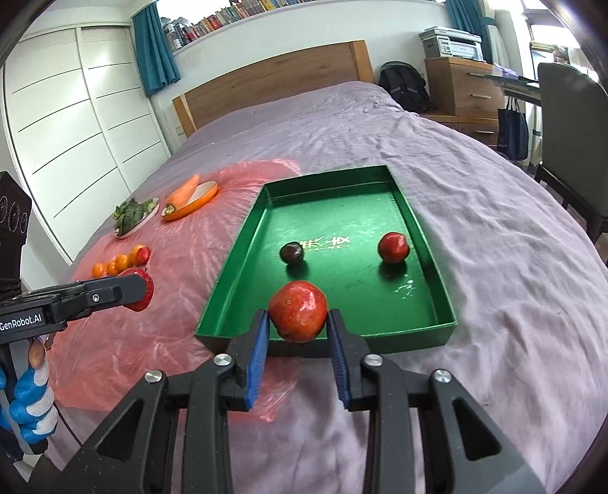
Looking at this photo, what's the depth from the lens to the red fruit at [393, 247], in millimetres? It's 222 millimetres away.
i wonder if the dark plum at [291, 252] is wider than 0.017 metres Yes
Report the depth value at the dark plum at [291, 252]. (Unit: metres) About 0.262 metres.
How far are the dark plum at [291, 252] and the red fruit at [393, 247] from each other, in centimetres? About 11.1 centimetres, straight-line.
